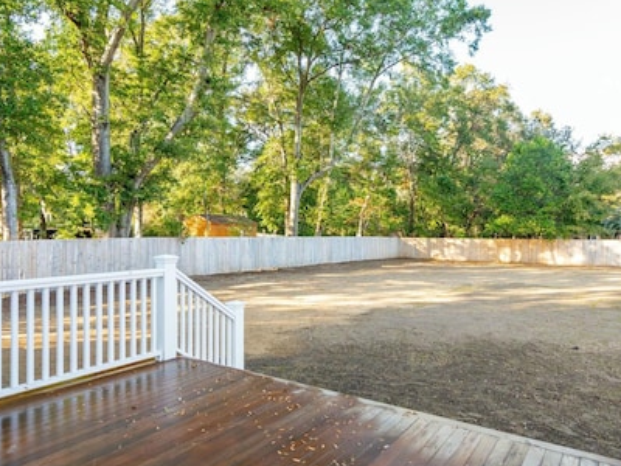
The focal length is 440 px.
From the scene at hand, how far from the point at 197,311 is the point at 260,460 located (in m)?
2.30

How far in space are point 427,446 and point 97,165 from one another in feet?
37.9

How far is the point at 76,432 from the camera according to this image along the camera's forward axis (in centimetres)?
268

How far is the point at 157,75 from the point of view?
41.2 feet

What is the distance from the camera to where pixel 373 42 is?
17.7m

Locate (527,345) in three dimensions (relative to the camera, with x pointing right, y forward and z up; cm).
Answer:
(303, 596, -157)

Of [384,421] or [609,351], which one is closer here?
[384,421]

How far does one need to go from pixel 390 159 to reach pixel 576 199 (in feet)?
29.0

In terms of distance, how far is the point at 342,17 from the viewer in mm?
16836

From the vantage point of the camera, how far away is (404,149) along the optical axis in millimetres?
23024

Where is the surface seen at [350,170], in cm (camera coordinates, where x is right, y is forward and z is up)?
(204, 2202, 318)

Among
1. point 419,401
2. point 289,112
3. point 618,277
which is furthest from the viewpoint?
point 289,112

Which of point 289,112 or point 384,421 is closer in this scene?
point 384,421

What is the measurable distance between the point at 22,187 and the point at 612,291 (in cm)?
1793

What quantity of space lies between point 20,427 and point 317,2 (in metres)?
17.0

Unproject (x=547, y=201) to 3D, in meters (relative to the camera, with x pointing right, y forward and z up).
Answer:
(11.31, 20.43, 1.52)

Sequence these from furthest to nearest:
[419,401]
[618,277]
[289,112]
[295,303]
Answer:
[289,112]
[618,277]
[295,303]
[419,401]

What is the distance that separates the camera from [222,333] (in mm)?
4513

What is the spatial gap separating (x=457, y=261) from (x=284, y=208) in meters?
9.35

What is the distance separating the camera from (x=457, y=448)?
8.11 feet

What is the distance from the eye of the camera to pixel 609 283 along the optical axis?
13.2m

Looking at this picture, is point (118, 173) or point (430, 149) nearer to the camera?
point (118, 173)

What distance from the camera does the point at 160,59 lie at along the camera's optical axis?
40.8 feet
